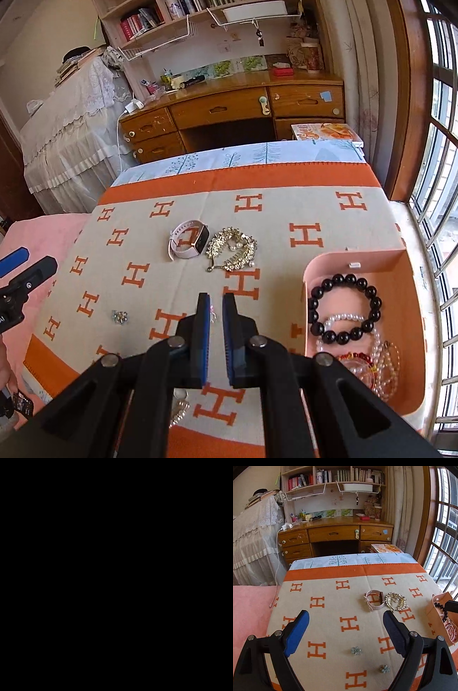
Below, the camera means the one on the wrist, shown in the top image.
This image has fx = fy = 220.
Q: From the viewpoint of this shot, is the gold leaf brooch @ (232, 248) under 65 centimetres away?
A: yes
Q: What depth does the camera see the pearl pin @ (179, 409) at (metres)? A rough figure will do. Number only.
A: 0.17
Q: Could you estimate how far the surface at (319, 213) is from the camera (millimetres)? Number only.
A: 312
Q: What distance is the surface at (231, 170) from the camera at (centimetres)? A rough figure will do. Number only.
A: 44
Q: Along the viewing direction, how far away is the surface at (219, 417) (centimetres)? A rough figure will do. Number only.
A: 16
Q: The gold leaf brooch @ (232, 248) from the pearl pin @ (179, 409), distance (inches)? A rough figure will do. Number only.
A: 9
